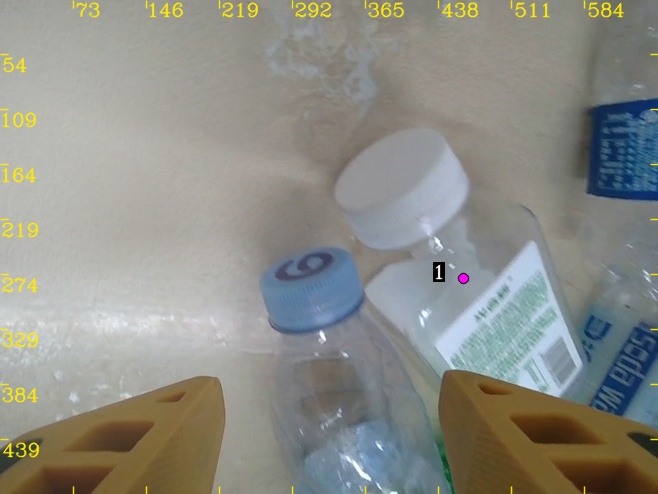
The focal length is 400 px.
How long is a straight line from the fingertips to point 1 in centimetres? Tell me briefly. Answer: The Euclidean distance from the gripper fingertips to point 1 is 7.1 centimeters.
